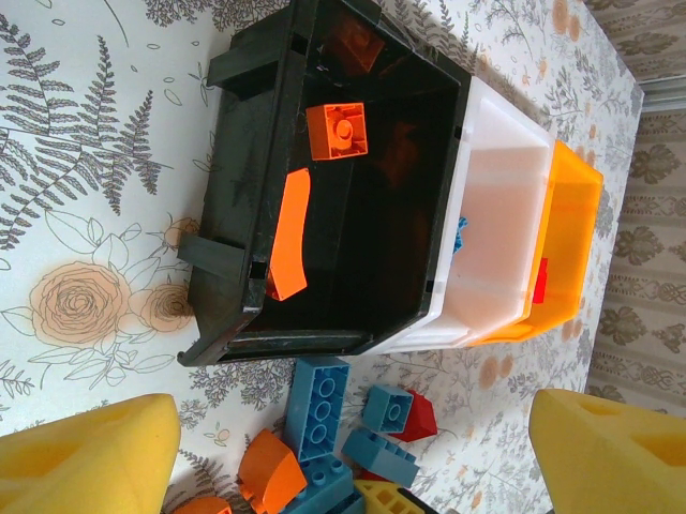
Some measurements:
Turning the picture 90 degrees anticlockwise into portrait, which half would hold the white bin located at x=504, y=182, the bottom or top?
top
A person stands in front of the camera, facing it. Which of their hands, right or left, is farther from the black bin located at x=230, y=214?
left
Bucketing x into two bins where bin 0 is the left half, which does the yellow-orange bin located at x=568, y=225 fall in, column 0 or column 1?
column 1
